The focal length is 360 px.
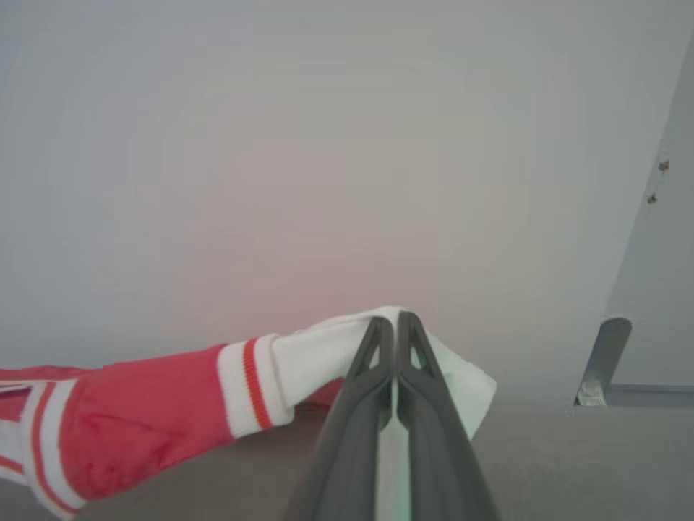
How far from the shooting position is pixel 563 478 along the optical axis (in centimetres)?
20.8

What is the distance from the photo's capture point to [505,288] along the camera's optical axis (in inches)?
15.21

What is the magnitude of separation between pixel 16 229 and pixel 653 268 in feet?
2.564

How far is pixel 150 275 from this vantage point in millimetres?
490

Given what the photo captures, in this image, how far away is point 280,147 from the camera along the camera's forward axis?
364 mm

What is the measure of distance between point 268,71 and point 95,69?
0.168 metres

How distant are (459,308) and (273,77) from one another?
30.4cm

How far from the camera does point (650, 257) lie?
0.383m

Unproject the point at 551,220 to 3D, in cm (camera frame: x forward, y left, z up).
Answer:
(33.6, -20.3, 4.1)

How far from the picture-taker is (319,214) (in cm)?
39.1

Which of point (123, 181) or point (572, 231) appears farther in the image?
point (123, 181)

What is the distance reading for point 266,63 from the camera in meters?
0.329

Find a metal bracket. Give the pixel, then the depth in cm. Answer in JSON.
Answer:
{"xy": [601, 362], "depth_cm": 42.2}

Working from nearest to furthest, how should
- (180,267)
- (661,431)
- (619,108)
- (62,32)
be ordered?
(661,431) < (619,108) < (62,32) < (180,267)

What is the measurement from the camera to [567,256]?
35.0 centimetres

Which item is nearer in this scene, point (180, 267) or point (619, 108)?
point (619, 108)

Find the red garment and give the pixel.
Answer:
(145,420)

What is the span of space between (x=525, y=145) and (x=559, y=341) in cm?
24.8

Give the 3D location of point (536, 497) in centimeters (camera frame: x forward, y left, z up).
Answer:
(20.2, -12.1, -15.1)
